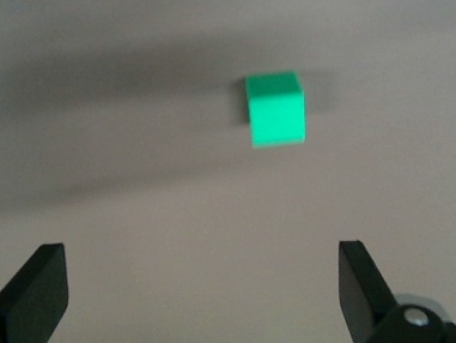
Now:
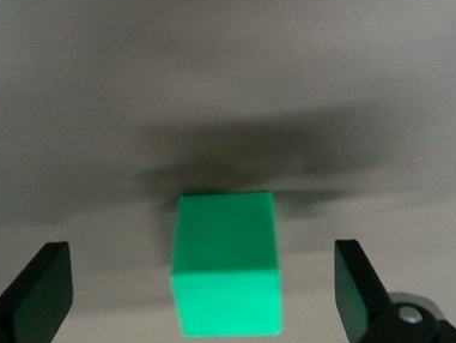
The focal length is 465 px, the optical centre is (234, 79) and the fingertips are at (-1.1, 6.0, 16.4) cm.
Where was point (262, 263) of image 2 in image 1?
[294, 89]
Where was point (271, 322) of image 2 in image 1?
[299, 129]
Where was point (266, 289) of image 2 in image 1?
[296, 106]
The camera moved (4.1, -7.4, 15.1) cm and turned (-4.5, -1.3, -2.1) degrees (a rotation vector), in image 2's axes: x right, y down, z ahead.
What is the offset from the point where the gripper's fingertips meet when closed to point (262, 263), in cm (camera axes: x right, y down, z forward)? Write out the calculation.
Same point in image 1: (294, 89)
Lens distortion: small
With the camera's turn undone = (294, 89) rotated by (4.5, 1.3, 2.1) degrees = (305, 55)
Shift in y = 55 - 263 = -208 px
Pixels from centre = 55 - 79 = -24 px
Depth = (focal length · move down - pixels from centre · move ahead) / shift = (465 · (-7.4) - (-24) · 15.1) / (-208) = (-3441 - (-362.4)) / (-208) = -3078.6 / (-208) = 14.8 cm
Right of the camera = (x - centre x) · depth / focal length = (262 - 234) · 14.8 / 465 = 0.9 cm
Down from the camera = (y - centre y) · depth / focal length = (263 - 79) · 14.8 / 465 = 5.9 cm
From the fingertips = (right, down, depth) - fingertips = (0.9, 5.9, 14.8) - (-1.1, 6.0, 16.4) = (2.0, -0.1, -1.6) cm
Is that point where the fingertips would close? yes
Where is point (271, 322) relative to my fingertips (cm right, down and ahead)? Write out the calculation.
Same point in image 1: (299, 129)
Lens distortion: small
With the camera's turn undone = (299, 129) rotated by (4.5, 1.3, 2.1) degrees = (308, 95)
Shift in y = 95 - 322 = -227 px
Pixels from centre = 95 - 79 = 16 px
Depth = (focal length · move down - pixels from centre · move ahead) / shift = (465 · (-7.4) - 16 · 15.1) / (-227) = (-3441 - 241.6) / (-227) = -3682.6 / (-227) = 16.2 cm
Right of the camera = (x - centre x) · depth / focal length = (271 - 234) · 16.2 / 465 = 1.3 cm
Down from the camera = (y - centre y) · depth / focal length = (322 - 79) · 16.2 / 465 = 8.5 cm
From the fingertips = (right, down, depth) - fingertips = (1.3, 8.5, 16.2) - (-1.1, 6.0, 16.4) = (2.4, 2.5, -0.2) cm
Is that point where the fingertips would close? no
